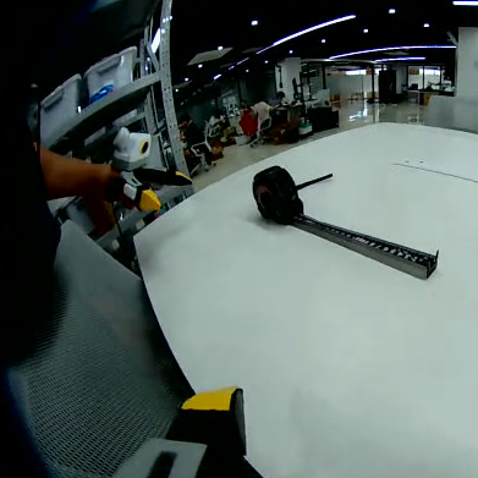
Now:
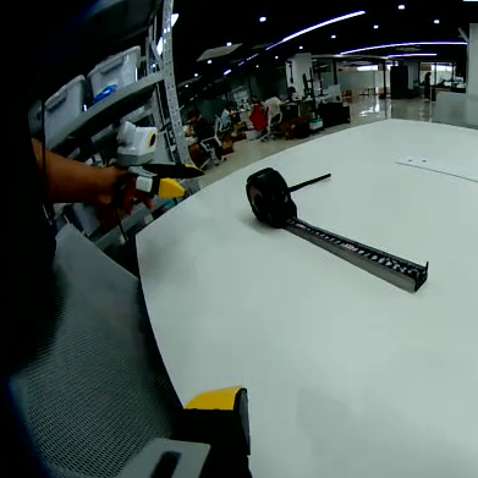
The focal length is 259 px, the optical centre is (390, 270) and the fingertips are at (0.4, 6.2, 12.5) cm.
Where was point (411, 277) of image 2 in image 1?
[422, 265]
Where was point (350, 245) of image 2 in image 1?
[360, 238]
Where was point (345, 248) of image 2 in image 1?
[356, 241]
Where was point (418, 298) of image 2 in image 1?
[429, 285]
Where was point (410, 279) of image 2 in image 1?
[421, 267]
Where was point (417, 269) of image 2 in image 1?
[427, 258]
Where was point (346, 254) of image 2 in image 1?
[357, 247]
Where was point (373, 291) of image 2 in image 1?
[383, 281]
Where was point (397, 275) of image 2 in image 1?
[409, 264]
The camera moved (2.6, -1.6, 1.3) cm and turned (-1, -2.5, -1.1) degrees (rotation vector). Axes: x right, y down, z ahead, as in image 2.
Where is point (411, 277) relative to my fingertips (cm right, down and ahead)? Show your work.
Match in image 1: (422, 265)
Lens distortion: small
With the camera's turn undone = (422, 265) rotated by (1, 2.5, 1.1) degrees = (434, 261)
Shift in x = 434 - 411 = 23 px
Pixels from centre = 434 - 390 = 44 px
Depth = (focal length × move right - pixels from centre × move ahead) / shift = (259 × 2.6 - 44 × 1.3) / 23 = (673.4 - 57.2) / 23 = 616.2 / 23 = 26.8 cm
Right of the camera = (x - centre x) × depth / focal length = (411 - 390) × 26.8 / 259 = 2.2 cm
Down from the camera = (y - centre y) × depth / focal length = (277 - 270) × 26.8 / 259 = 0.7 cm
From the fingertips = (right, down, depth) - fingertips = (2.2, 0.7, 26.8) - (0.4, 6.2, 12.5) = (1.8, -5.5, 14.3) cm
Between the fingers? no
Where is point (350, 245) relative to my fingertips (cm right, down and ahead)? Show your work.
Match in image 1: (360, 238)
Lens distortion: small
With the camera's turn undone = (360, 238) rotated by (1, 2.5, 1.1) degrees = (372, 233)
Shift in x = 372 - 350 = 22 px
Pixels from centre = 372 - 390 = -18 px
Depth = (focal length × move right - pixels from centre × move ahead) / shift = (259 × 2.6 - (-18) × 1.3) / 22 = (673.4 - (-23.4)) / 22 = 696.8 / 22 = 31.7 cm
Right of the camera = (x - centre x) × depth / focal length = (350 - 390) × 31.7 / 259 = -4.9 cm
Down from the camera = (y - centre y) × depth / focal length = (245 - 270) × 31.7 / 259 = -3.1 cm
From the fingertips = (right, down, depth) - fingertips = (-4.9, -3.1, 31.7) - (0.4, 6.2, 12.5) = (-5.3, -9.3, 19.2) cm
Between the fingers? no
